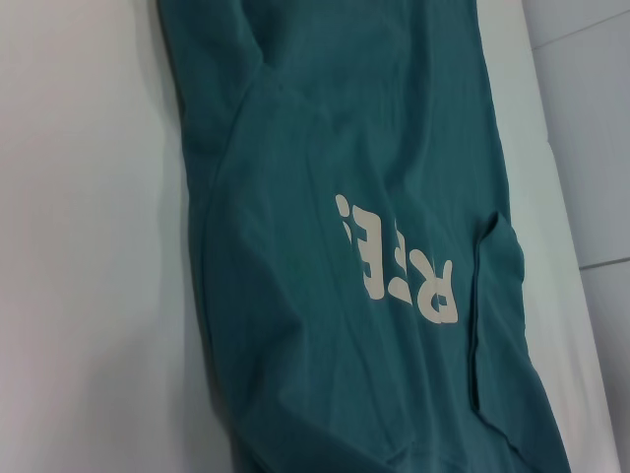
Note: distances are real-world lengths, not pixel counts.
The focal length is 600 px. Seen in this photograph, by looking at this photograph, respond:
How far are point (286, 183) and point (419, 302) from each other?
149mm

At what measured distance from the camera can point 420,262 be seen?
1.367ft

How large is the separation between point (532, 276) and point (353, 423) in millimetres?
431

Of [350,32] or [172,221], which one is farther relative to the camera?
[350,32]

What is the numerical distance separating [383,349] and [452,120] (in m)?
0.28

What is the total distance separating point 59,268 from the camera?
0.658ft

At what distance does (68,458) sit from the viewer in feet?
0.62

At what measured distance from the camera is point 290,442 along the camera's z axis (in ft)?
0.80

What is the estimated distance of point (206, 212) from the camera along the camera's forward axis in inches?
10.08

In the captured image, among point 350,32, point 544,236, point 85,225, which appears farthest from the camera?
point 544,236

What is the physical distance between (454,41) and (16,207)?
518mm

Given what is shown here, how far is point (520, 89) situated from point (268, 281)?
0.71 meters

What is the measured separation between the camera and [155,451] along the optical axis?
0.706 ft

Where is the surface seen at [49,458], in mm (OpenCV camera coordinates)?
(-79, 66, 183)

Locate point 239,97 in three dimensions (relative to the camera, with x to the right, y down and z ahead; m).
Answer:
(-0.032, -0.065, 0.272)

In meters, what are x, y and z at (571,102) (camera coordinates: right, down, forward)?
(0.416, -0.220, 0.963)

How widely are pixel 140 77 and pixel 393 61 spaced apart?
0.26m

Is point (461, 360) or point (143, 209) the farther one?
point (461, 360)

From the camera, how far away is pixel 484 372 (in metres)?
0.46

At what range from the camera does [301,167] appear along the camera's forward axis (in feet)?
1.03

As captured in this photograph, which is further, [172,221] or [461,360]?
[461,360]

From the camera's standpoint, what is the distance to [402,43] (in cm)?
48.7

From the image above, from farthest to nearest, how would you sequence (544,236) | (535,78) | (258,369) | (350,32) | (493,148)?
(535,78), (544,236), (493,148), (350,32), (258,369)
